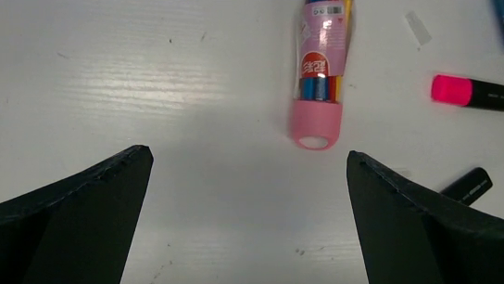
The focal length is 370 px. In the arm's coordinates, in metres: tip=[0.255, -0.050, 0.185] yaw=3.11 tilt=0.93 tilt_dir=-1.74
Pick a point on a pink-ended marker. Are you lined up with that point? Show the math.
Pink-ended marker: at (458, 91)
Spot straight below the gripper: (217, 142)
Error right in the picture ≈ 0.223 m
Error up in the picture ≈ 0.049 m
Picture right, in the arm's axes = (cos(yaw), sin(yaw)) = (cos(3.11), sin(3.11)) = (-1.000, 0.032)
Picture up, in the arm's axes = (-sin(yaw), cos(yaw)) = (-0.032, -1.000)
Move = error right × picture right + error up × picture up = 0.223 × (-1.000, 0.032) + 0.049 × (-0.032, -1.000) = (-0.225, -0.042) m
New position = tip + move = (0.255, -0.050) + (-0.225, -0.042) = (0.030, -0.092) m
Distance to move = √((-0.225)² + (-0.042)²) = 0.229 m
Lined up (within 0.02 m)? 0.229 ≥ 0.02, so no
